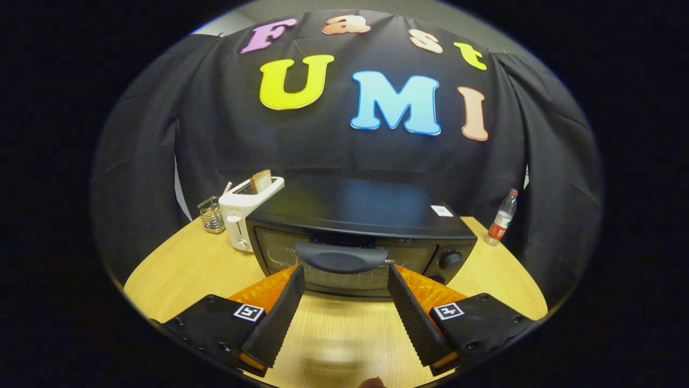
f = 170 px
The camera depth at the point at (x=378, y=225) is 20.8 centimeters.
Between the white pop-up toaster seen at (x=245, y=207) and the black toaster oven seen at (x=354, y=226), the nearer to the camera turns out to be the black toaster oven.
The range from the camera to the point at (x=385, y=116) is 61.0 centimeters.
In camera coordinates, the point at (x=322, y=242) has a depth of 19.4 centimeters.
The distance between the lens and the point at (x=455, y=172) is 66.1 centimeters.
